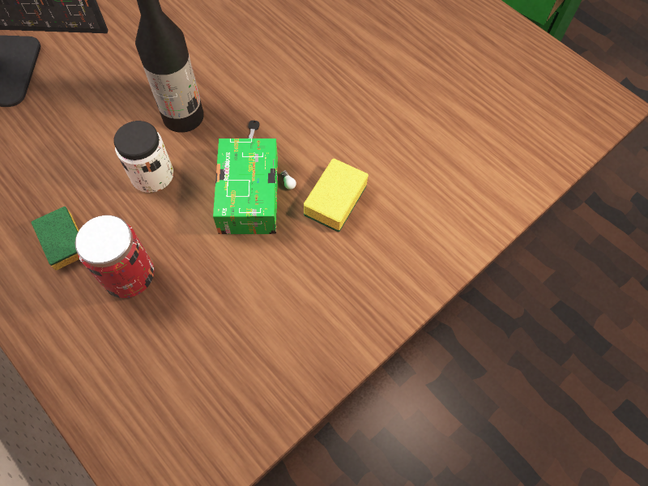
Q1. Estimate depth: the bulb seen at (288, 181). (in centimeters)
A1. 100 cm.

Q2. How far into the scene is point (106, 262), counting from the camera, in centimeters?
A2. 81 cm.

Q3. Find the distance between point (132, 48) and the camera. (in centimeters)
A3. 115 cm.

Q4. What depth would a depth sensor at the camera report for the jar seen at (143, 156), in centimeters?
A4. 92 cm.

